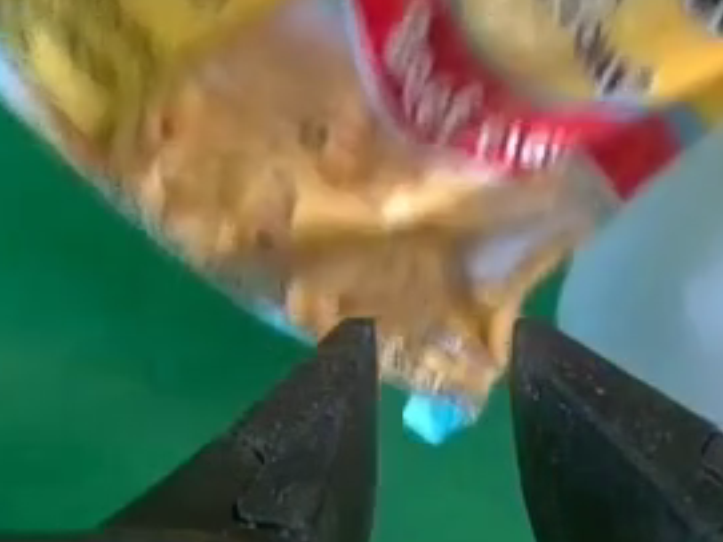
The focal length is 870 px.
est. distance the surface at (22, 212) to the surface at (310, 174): 2.2 in
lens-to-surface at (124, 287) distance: 6.2 in
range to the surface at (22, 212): 5.9 in
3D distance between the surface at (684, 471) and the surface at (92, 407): 4.3 in
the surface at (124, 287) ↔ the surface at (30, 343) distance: 0.8 in
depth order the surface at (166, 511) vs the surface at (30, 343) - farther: The surface at (30, 343)
